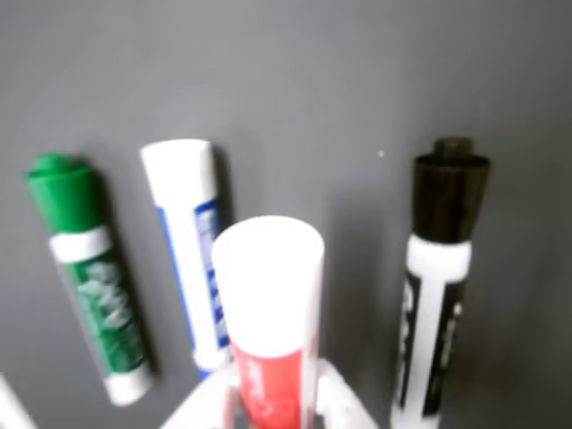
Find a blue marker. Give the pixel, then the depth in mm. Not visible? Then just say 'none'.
column 192, row 251, 102 millimeters
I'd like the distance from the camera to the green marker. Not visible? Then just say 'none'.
around 123 millimeters
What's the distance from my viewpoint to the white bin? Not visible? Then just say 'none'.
none
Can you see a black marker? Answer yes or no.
yes
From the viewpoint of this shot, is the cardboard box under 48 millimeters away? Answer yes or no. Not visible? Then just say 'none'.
none
